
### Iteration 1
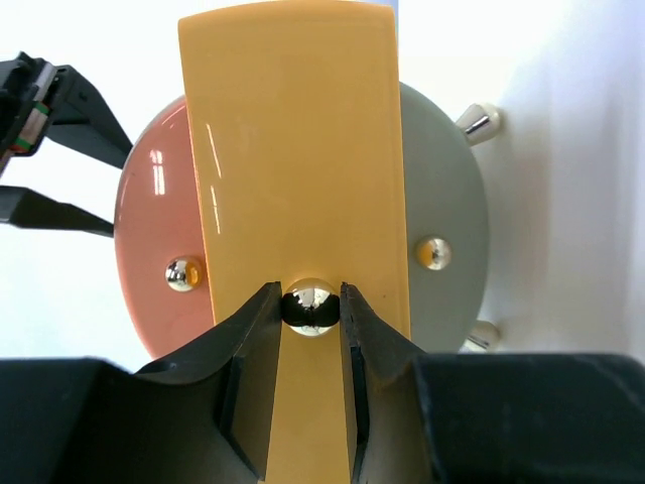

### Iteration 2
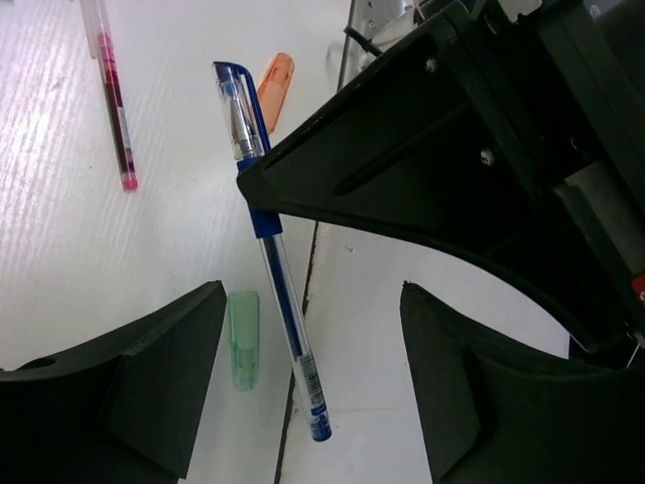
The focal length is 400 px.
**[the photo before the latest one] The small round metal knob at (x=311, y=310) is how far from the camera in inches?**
The small round metal knob at (x=311, y=310) sits about 5.5 inches away.

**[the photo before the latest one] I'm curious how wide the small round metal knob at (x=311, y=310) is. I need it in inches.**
Maybe 0.8 inches.

